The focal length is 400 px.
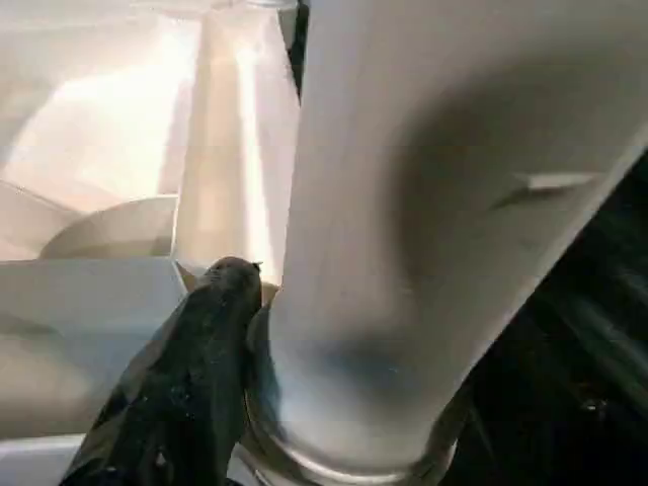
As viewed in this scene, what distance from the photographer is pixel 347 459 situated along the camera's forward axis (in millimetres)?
79

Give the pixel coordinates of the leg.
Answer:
(405, 201)

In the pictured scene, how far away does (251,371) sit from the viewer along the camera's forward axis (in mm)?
83

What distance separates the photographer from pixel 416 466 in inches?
3.21

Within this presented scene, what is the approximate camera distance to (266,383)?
8.0cm
